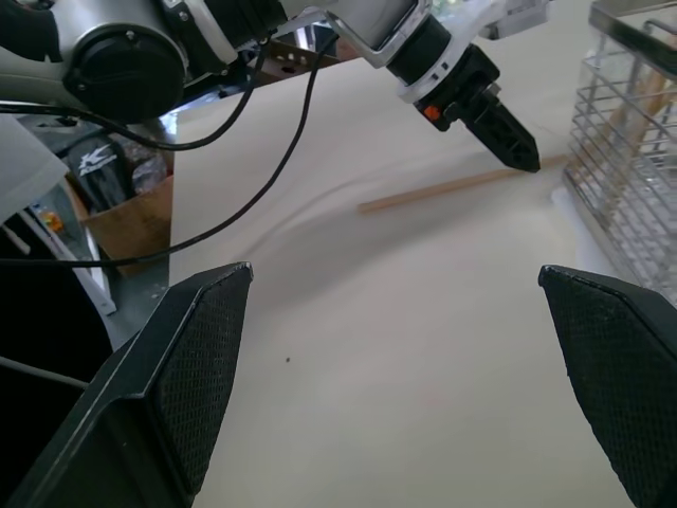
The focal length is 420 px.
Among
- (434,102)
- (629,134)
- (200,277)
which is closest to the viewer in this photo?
(200,277)

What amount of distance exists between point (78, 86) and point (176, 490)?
259mm

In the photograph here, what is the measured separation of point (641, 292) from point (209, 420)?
0.264 ft

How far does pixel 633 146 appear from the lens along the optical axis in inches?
9.16

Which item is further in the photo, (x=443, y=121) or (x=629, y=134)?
(x=443, y=121)

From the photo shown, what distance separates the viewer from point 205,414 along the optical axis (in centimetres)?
7.2

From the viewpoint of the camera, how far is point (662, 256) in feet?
0.699

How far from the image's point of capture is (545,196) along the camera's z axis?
0.342m

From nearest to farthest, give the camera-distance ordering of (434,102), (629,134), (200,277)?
(200,277) < (629,134) < (434,102)

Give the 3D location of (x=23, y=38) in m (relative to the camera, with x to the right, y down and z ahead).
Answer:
(-0.172, -0.120, 0.231)

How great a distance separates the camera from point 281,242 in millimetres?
365

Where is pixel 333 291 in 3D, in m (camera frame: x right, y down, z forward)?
(0.001, 0.028, 0.309)

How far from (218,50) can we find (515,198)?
25.7cm

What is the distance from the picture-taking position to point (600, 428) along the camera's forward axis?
0.254ft

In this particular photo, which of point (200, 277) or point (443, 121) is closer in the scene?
point (200, 277)

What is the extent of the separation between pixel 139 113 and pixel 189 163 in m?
0.262

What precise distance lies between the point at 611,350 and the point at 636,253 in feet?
0.681

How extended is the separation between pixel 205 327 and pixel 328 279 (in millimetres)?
247

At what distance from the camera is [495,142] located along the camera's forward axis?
338mm

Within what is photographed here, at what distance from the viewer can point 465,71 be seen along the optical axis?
12.22 inches

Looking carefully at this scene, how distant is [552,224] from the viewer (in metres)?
0.315

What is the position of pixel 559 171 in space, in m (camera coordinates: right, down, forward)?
(0.198, -0.072, 0.363)

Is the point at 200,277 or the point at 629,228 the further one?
the point at 629,228
